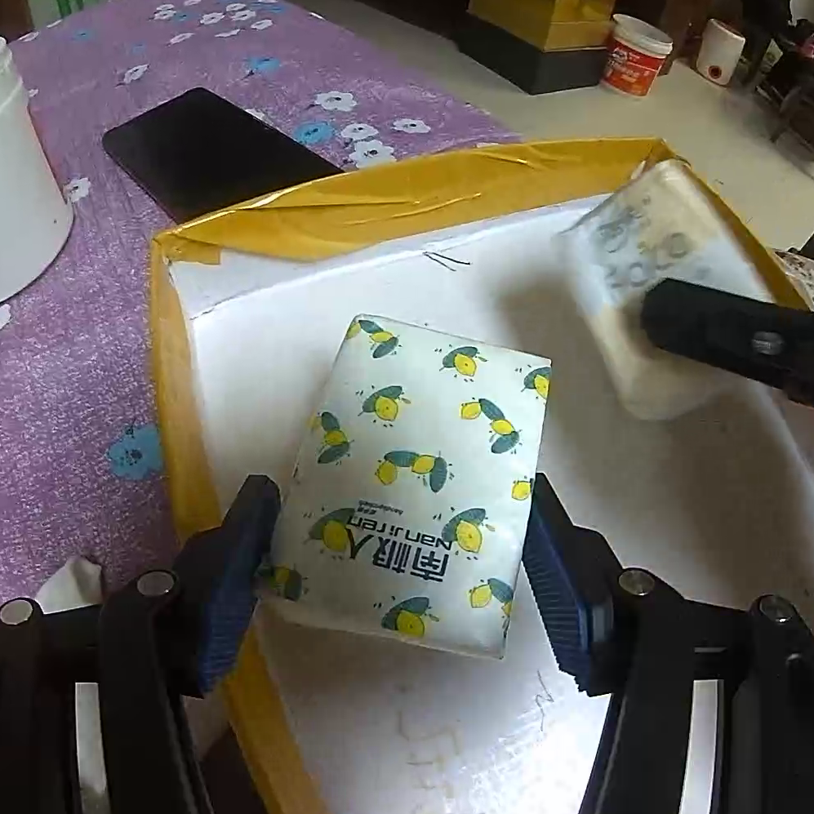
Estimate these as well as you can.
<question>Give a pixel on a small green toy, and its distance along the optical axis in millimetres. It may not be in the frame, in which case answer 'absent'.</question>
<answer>absent</answer>
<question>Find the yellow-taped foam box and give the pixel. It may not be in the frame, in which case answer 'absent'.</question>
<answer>(290, 211)</answer>
